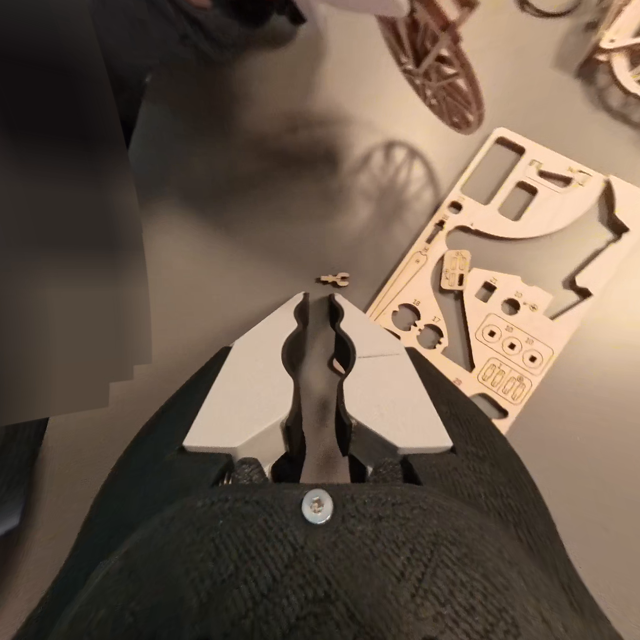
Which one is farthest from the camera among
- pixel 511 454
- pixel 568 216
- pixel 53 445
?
pixel 53 445

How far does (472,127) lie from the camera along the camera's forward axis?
121 millimetres

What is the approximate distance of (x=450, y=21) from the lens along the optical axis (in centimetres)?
7.7

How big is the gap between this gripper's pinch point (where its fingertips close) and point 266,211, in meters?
0.07

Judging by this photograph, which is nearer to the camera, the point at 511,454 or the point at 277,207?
the point at 511,454

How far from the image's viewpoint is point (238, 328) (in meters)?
0.16

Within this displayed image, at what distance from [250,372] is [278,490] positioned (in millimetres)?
40

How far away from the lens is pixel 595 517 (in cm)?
12.7

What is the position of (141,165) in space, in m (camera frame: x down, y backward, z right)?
(-0.105, -0.183, -0.122)

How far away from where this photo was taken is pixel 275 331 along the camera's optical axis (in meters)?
0.10

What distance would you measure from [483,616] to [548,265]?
6.33 inches

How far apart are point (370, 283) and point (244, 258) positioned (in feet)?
0.26

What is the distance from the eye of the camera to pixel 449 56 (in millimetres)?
92

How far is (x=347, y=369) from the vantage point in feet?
0.32

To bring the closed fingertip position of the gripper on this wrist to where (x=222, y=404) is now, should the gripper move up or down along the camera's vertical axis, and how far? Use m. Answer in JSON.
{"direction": "down", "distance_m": 0.037}

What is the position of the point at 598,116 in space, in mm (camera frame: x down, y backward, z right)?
(-113, -149, 155)

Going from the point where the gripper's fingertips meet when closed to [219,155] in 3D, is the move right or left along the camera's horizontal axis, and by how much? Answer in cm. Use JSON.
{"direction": "left", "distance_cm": 6.6}

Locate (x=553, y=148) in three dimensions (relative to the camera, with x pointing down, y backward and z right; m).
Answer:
(-0.096, -0.150, 0.130)

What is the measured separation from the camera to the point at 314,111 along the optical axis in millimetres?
172

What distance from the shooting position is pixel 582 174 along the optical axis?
0.14 metres

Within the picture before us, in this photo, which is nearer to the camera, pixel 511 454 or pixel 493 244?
pixel 511 454

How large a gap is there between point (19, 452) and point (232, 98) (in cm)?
26.0

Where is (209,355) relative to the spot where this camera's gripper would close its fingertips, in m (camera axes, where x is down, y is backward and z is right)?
(0.035, -0.008, -0.066)

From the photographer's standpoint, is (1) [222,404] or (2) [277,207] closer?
(1) [222,404]

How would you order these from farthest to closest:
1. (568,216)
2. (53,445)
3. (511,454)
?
(53,445) > (568,216) > (511,454)

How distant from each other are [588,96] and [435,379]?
7.73 inches

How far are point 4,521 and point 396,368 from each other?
24.5 cm
